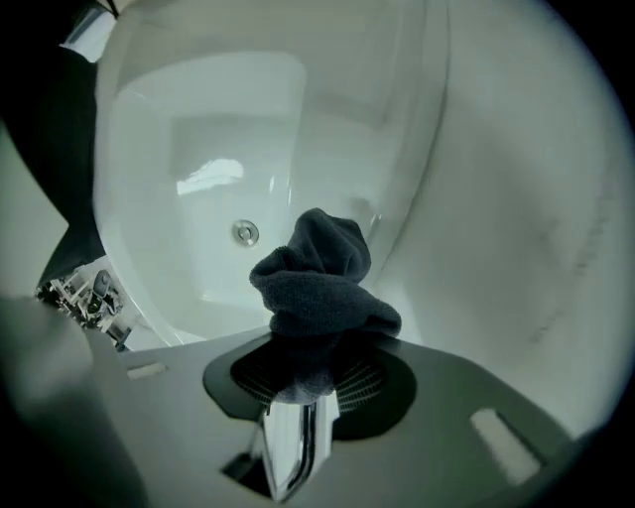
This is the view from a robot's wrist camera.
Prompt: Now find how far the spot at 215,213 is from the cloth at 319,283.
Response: 0.341 meters

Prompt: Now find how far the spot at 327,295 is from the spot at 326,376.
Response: 0.055 meters

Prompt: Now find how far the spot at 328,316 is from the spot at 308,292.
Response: 0.017 meters

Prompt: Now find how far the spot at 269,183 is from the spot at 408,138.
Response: 0.259 meters

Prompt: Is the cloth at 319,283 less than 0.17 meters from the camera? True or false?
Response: true

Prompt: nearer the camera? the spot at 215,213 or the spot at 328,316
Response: the spot at 328,316

